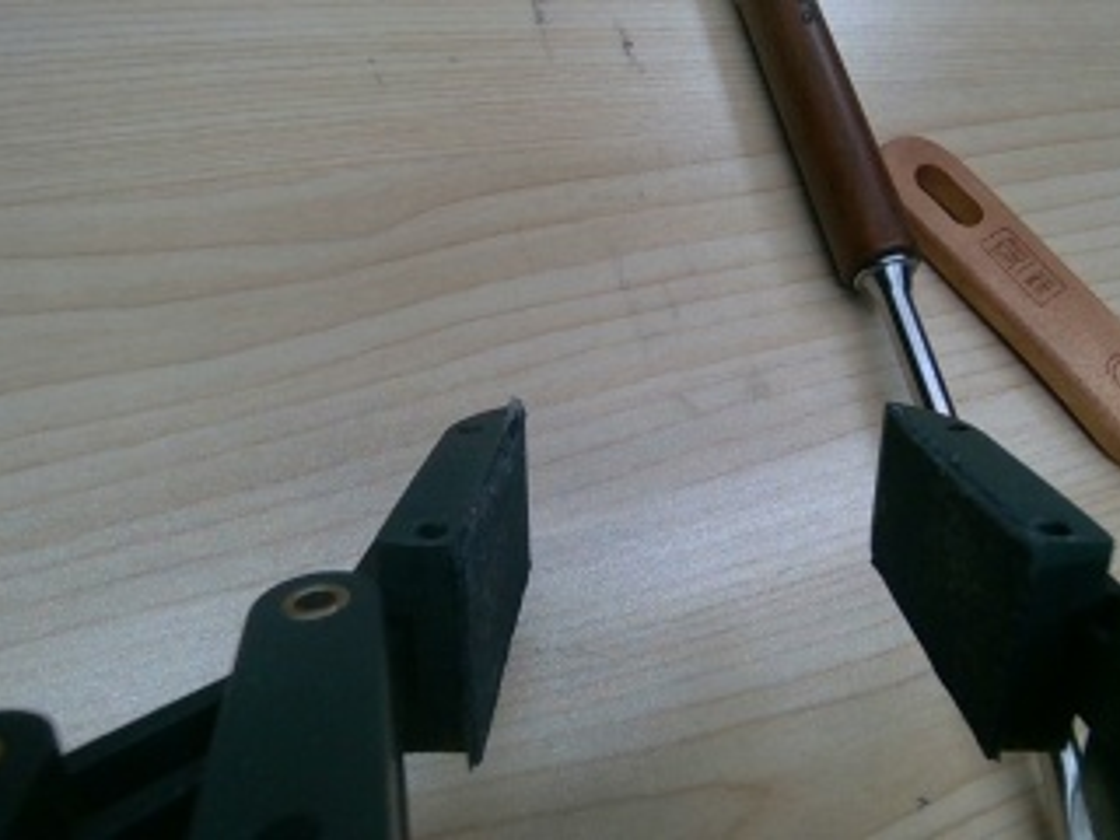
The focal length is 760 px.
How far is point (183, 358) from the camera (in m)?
0.14
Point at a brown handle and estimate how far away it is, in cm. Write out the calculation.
Position in the image: (838, 148)
Edge pixels: (792, 144), (864, 117)
Apparent size = √((864 − 792)² + (144 − 117)²) = 77 px
True size ≈ 1.7 cm
Distance = focal length × true size / apparent size = 760 × 1.7 / 77 = 16.8 cm
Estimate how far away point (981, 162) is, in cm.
20.1
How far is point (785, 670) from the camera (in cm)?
13.5
